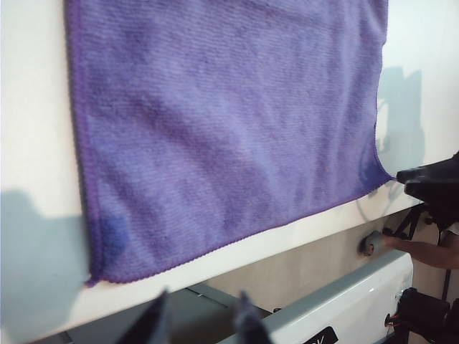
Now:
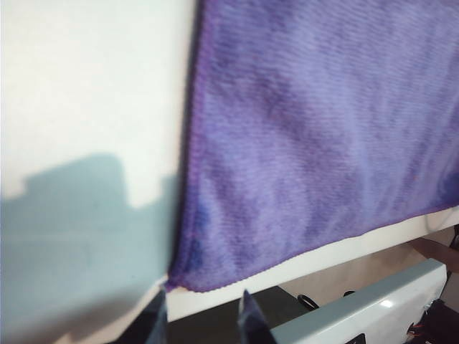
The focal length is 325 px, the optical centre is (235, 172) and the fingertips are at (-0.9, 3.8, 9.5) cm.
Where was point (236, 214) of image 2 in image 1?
[141, 210]
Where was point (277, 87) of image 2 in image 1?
[150, 104]
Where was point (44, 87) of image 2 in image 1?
out of view
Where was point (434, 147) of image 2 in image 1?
[337, 140]
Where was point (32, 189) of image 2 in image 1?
out of view
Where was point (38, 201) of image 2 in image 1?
out of view
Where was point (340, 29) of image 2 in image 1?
[203, 57]
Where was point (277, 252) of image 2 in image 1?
[196, 244]
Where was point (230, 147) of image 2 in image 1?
[121, 156]
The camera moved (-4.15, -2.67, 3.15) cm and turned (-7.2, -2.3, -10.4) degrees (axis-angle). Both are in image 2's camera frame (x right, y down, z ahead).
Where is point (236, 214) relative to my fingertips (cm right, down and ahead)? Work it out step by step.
Same point in image 1: (141, 210)
Lens distortion: small
Without the rotation = (141, 210) rotated by (7.2, 2.3, 10.4) degrees = (154, 153)
Shift in x = 154 − 236 = -82 px
Pixels from centre = 154 − 235 = -81 px
Depth = (focal length × move right − pixels from centre × move ahead) / shift = (325 × (-4.15) − (-81) × 3.15) / (-82) = (-1348.75 − (-255.15)) / (-82) = -1093.6 / (-82) = 13.3 cm
Right of the camera = (x − centre x) × depth / focal length = (236 − 235) × 13.3 / 325 = 0.0 cm
Down from the camera = (y − centre y) × depth / focal length = (214 − 172) × 13.3 / 325 = 1.7 cm
From the fingertips = (right, down, depth) − fingertips = (0.0, 1.7, 13.3) − (-0.9, 3.8, 9.5) = (0.9, -2.1, 3.8) cm
Would closing now pinch that exact spot? no
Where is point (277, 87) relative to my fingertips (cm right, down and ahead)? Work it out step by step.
Same point in image 1: (150, 104)
Lens distortion: small
Without the rotation = (150, 104) rotated by (7.2, 2.3, 10.4) degrees = (179, 47)
Shift in x = 179 − 277 = -98 px
Pixels from centre = 179 − 235 = -56 px
Depth = (focal length × move right − pixels from centre × move ahead) / shift = (325 × (-4.15) − (-56) × 3.15) / (-98) = (-1348.75 − (-176.4)) / (-98) = -1172.35 / (-98) = 12.0 cm
Right of the camera = (x − centre x) × depth / focal length = (277 − 235) × 12.0 / 325 = 1.6 cm
Down from the camera = (y − centre y) × depth / focal length = (87 − 172) × 12.0 / 325 = -3.1 cm
From the fingertips = (right, down, depth) − fingertips = (1.6, -3.1, 12.0) − (-0.9, 3.8, 9.5) = (2.5, -6.9, 2.5) cm
Would closing now pinch that exact spot? no
